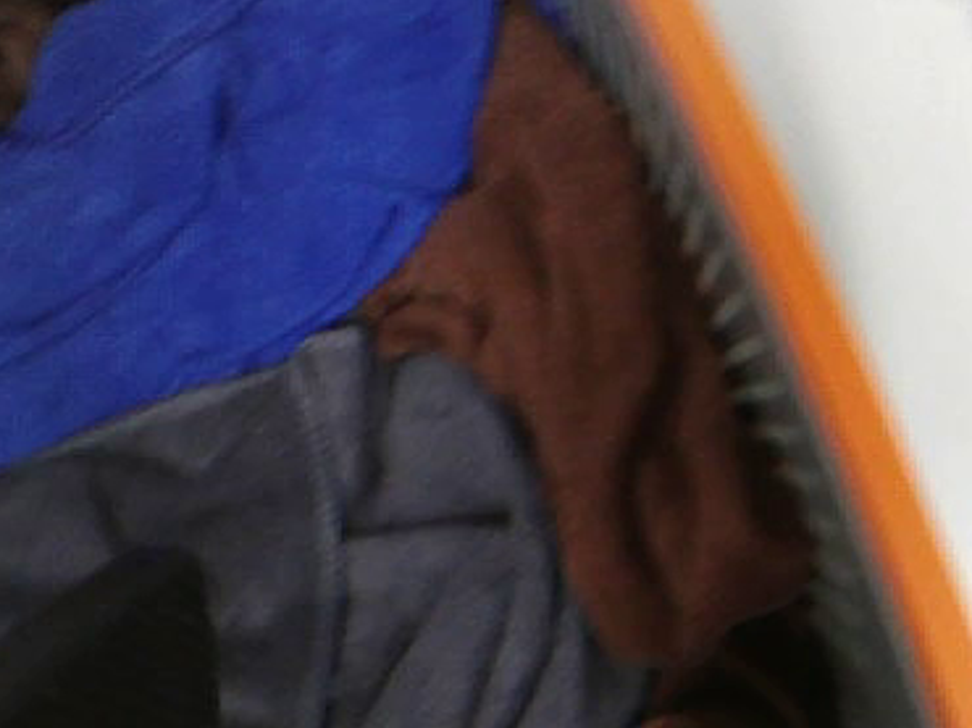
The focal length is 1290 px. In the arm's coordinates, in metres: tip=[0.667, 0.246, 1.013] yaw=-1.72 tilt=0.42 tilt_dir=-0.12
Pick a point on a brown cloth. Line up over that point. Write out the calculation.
Brown cloth: at (608, 406)
Going straight down, the gripper lands at: (667, 469)
Gap right in the picture ~ -0.015 m
Gap up in the picture ~ 0.015 m
Picture right, in the arm's axes = (cos(yaw), sin(yaw)) = (cos(-1.72), sin(-1.72)) = (-0.149, -0.989)
Picture up, in the arm's axes = (-sin(yaw), cos(yaw)) = (0.989, -0.149)
Move = gap right * picture right + gap up * picture up = -0.015 * (-0.149, -0.989) + 0.015 * (0.989, -0.149) = (0.017, 0.013) m
Goal = tip + move = (0.667, 0.246) + (0.017, 0.013) = (0.684, 0.259) m
Distance to move = sqrt(0.017**2 + 0.013**2) = 0.021 m
Lined up before the move (within 0.02 m)? 0.021 >= 0.02, so no
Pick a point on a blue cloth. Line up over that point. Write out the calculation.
Blue cloth: at (187, 169)
Going straight down, the gripper lands at: (667, 469)
Gap right in the picture ~ -0.134 m
Gap up in the picture ~ 0.077 m
Picture right, in the arm's axes = (cos(yaw), sin(yaw)) = (cos(-1.72), sin(-1.72)) = (-0.149, -0.989)
Picture up, in the arm's axes = (-sin(yaw), cos(yaw)) = (0.989, -0.149)
Move = gap right * picture right + gap up * picture up = -0.134 * (-0.149, -0.989) + 0.077 * (0.989, -0.149) = (0.096, 0.121) m
Goal = tip + move = (0.667, 0.246) + (0.096, 0.121) = (0.763, 0.367) m
Distance to move = sqrt(0.096**2 + 0.121**2) = 0.154 m
Lined up before the move (within 0.02 m)? 0.154 >= 0.02, so no
